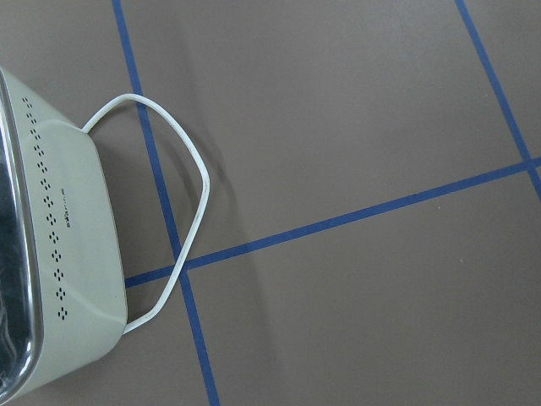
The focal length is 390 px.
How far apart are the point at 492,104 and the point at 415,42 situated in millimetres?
114

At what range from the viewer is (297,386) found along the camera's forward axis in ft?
1.311

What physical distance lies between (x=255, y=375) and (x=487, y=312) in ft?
0.824

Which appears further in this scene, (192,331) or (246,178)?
(246,178)

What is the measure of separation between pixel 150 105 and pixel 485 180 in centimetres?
38.0

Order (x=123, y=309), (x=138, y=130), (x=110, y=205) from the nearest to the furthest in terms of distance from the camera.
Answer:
(x=123, y=309), (x=110, y=205), (x=138, y=130)

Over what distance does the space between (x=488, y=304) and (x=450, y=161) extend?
0.523 feet

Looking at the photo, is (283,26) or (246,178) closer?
(246,178)

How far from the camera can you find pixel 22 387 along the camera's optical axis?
235 mm

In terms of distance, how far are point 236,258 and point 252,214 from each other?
5.1cm

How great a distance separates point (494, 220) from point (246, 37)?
350 millimetres

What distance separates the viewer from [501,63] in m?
0.460

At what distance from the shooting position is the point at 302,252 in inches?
16.65

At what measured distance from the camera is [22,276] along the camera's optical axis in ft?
0.789

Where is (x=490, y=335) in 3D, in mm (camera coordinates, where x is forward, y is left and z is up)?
(408, -230, -136)

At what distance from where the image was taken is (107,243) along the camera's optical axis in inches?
14.73

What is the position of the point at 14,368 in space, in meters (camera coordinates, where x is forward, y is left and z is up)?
(0.230, 0.151, -0.097)

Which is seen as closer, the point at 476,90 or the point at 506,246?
the point at 506,246

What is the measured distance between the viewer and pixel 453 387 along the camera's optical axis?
39.9 cm

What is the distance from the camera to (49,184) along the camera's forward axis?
0.951 ft

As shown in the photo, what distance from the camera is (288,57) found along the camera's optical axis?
18.17 inches

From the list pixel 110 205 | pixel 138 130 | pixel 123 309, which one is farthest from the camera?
pixel 138 130

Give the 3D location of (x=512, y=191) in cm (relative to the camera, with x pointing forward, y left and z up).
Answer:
(43.4, -26.8, 1.5)
